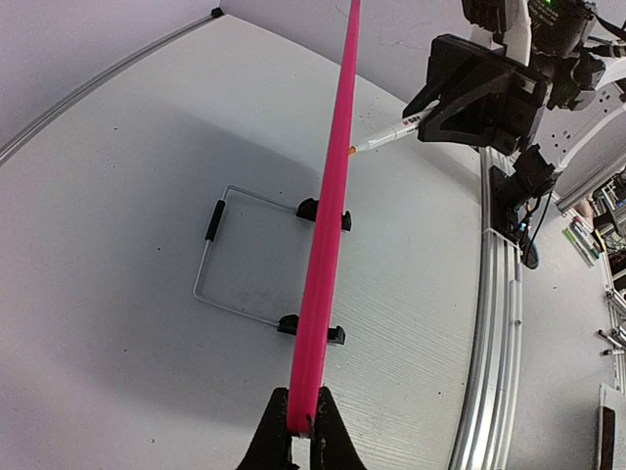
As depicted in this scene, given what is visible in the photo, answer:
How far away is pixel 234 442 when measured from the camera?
275 millimetres

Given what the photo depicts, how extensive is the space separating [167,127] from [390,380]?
0.457 meters

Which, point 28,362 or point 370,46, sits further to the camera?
point 370,46

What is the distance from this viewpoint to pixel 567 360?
0.466 meters

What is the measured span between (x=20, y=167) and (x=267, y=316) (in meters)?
0.392

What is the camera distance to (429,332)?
41.1 centimetres

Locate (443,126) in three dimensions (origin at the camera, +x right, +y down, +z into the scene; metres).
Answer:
(0.093, -0.069, 0.204)

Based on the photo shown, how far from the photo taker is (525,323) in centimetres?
47.3

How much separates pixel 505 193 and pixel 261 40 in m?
0.621

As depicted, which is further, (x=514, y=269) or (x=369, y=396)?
(x=514, y=269)

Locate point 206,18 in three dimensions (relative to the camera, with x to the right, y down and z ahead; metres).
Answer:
(-0.248, -0.534, 0.704)

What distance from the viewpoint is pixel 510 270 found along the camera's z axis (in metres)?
0.523

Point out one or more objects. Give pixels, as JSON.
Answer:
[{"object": "wire stand", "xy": [220, 259]}]

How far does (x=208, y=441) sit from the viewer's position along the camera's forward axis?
267 mm

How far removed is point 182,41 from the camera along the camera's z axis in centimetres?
58.3

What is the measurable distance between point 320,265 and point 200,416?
285 mm

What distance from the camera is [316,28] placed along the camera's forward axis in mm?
699

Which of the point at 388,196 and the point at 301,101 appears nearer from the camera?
the point at 388,196
